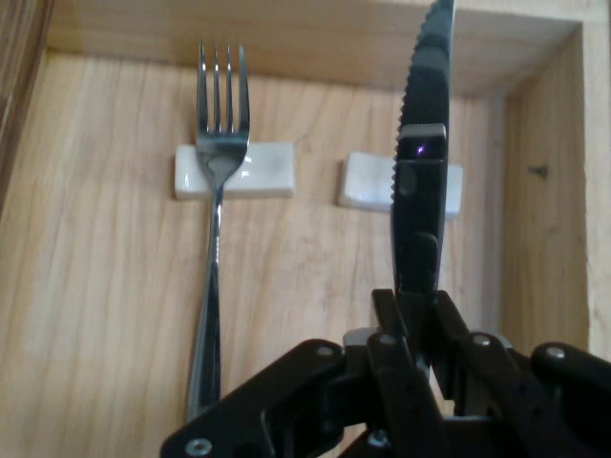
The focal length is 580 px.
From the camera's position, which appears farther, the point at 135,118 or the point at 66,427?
the point at 135,118

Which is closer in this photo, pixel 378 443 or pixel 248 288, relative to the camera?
pixel 378 443

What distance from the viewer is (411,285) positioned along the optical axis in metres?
0.17

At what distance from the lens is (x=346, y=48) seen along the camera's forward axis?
1.155 ft

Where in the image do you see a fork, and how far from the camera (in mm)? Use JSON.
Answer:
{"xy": [215, 249], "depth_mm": 346}

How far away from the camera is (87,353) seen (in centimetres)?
34.2

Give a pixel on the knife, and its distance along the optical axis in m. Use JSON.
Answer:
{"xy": [422, 190], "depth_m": 0.166}

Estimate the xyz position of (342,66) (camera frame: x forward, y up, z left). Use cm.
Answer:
(37.2, 10.4, -2.3)

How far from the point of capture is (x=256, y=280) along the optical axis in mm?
356

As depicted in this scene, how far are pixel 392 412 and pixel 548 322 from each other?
0.785 ft

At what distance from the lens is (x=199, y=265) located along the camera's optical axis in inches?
14.06

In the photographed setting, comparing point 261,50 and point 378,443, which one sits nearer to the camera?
point 378,443

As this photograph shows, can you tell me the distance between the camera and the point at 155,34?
1.182 ft

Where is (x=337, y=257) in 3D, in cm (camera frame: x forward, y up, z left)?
(36.2, -1.8, -2.0)

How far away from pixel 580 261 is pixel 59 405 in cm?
29.3

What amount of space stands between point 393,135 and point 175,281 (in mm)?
171

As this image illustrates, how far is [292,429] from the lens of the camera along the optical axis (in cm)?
12.3

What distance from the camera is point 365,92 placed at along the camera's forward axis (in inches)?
15.45

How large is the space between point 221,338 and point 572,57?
25.5 cm
